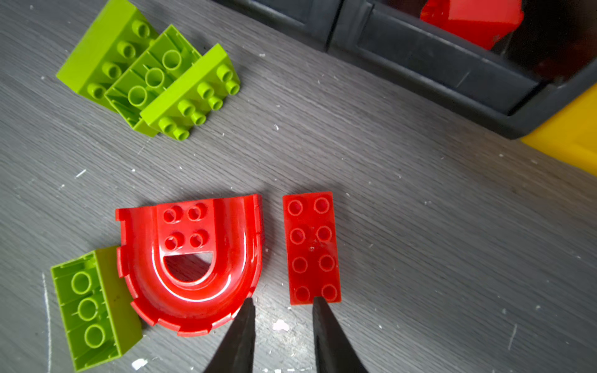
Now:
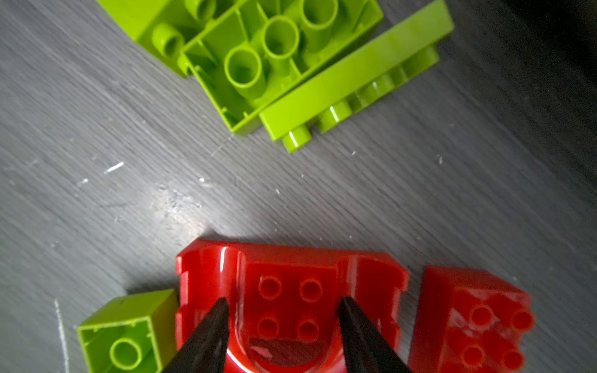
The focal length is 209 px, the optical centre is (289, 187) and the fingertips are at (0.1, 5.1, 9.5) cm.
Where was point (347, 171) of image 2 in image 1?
[221, 146]
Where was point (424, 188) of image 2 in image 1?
[271, 146]
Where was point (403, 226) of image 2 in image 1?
[263, 173]
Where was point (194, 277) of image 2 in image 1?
[128, 225]
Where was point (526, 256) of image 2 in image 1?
[350, 177]
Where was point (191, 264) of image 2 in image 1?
[125, 215]
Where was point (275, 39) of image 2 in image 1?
[157, 79]
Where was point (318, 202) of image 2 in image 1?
[206, 169]
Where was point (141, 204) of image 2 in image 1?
[97, 193]
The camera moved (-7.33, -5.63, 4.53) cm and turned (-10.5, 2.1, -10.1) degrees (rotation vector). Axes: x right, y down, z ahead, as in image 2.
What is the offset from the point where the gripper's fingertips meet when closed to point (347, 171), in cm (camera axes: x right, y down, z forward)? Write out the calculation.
Match in image 1: (221, 146)
Lens distortion: small
With the camera's turn undone = (221, 146) rotated by (10.5, -2.1, 10.1) degrees = (220, 90)
Disparity in x = 220 - 347 = -127 px
Pixels from centre = 220 - 289 = -69 px
Depth = (focal length * move right - pixels from centre * move ahead) / disparity = (209 * (-7.33) - (-69) * 4.53) / (-127) = (-1531.97 - (-312.57)) / (-127) = -1219.4 / (-127) = 9.6 cm
Right of the camera = (x - centre x) * depth / focal length = (347 - 289) * 9.6 / 209 = 2.7 cm
Down from the camera = (y - centre y) * depth / focal length = (171 - 187) * 9.6 / 209 = -0.7 cm
From the fingertips = (right, down, depth) - fingertips = (2.7, -0.7, 9.6) - (0.1, 5.1, 9.5) = (2.6, -5.8, 0.1) cm
Between the fingers? no
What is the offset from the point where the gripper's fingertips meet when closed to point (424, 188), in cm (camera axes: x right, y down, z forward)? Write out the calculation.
Match in image 1: (271, 146)
Lens distortion: small
With the camera's turn undone = (271, 146) rotated by (10.5, -2.1, 10.1) degrees = (273, 101)
Disparity in x = 273 - 424 = -151 px
Pixels from centre = 273 - 289 = -16 px
Depth = (focal length * move right - pixels from centre * move ahead) / disparity = (209 * (-7.33) - (-16) * 4.53) / (-151) = (-1531.97 - (-72.48)) / (-151) = -1459.49 / (-151) = 9.7 cm
Right of the camera = (x - centre x) * depth / focal length = (424 - 289) * 9.7 / 209 = 6.3 cm
Down from the camera = (y - centre y) * depth / focal length = (188 - 187) * 9.7 / 209 = 0.0 cm
From the fingertips = (right, down, depth) - fingertips = (6.3, 0.0, 9.7) - (0.1, 5.1, 9.5) = (6.2, -5.1, 0.2) cm
Between the fingers? no
